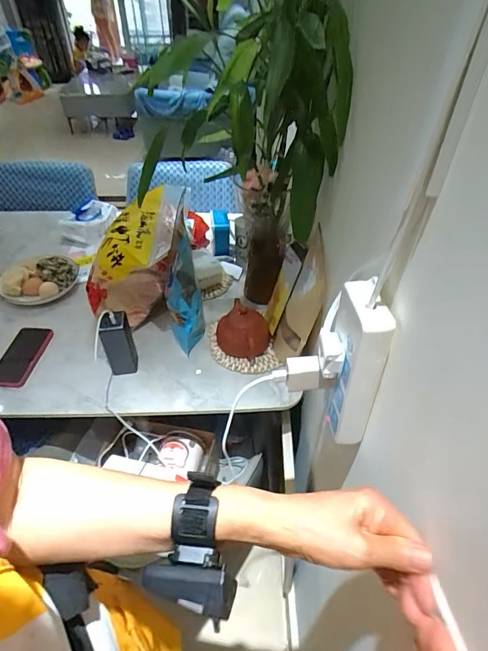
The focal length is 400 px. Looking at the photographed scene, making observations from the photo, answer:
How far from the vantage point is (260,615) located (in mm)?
1106

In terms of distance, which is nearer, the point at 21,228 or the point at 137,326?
the point at 137,326

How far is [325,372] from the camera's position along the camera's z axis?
0.42m

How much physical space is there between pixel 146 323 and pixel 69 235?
1.446ft

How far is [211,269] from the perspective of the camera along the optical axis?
3.176ft

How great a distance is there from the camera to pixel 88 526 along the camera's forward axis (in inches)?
12.15

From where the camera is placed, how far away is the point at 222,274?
3.286 feet

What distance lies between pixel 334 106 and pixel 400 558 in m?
0.62

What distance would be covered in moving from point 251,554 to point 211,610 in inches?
40.91

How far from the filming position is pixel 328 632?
37.79 inches

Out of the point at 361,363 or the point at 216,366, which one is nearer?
the point at 361,363

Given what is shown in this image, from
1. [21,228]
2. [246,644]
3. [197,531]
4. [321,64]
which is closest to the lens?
[197,531]

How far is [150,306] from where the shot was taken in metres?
0.86

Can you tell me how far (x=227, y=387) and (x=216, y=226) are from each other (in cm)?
46.2

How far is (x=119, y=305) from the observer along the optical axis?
33.45 inches

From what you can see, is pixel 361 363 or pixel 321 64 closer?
pixel 361 363

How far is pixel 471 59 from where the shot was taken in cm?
23.0

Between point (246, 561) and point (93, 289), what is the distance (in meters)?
0.93

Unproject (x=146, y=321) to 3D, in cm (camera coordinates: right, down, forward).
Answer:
(-22.1, -0.8, 89.6)

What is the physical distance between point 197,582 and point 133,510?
0.07 metres

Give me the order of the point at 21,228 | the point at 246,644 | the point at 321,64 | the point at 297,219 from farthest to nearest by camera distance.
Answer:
the point at 21,228
the point at 246,644
the point at 297,219
the point at 321,64

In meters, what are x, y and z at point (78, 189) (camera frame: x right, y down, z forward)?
(-0.558, -0.460, 1.344)

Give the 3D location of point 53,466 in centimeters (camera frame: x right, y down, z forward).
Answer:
(-16.1, 11.9, 33.3)
